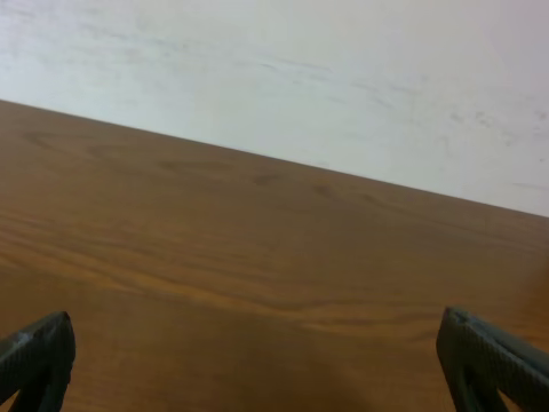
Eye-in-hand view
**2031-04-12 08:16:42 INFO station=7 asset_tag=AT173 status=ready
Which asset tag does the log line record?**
The asset tag is AT173.

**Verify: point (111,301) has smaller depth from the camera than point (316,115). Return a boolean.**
true

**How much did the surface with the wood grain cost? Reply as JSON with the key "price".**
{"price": "can't tell from the photo"}

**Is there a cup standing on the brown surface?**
No, there is no cup on the brown surface.

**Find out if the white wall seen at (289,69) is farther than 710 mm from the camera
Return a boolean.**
false

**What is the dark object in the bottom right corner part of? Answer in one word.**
Gripper

